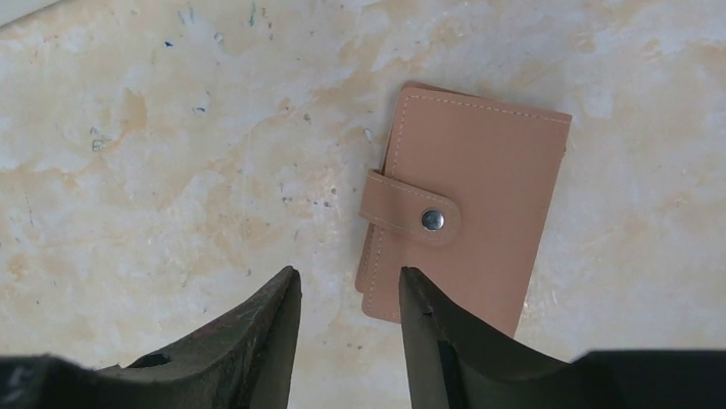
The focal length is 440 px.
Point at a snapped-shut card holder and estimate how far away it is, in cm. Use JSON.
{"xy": [456, 194], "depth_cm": 19.0}
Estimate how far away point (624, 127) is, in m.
0.198
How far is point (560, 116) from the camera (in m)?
0.184
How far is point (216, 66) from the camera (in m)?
0.212
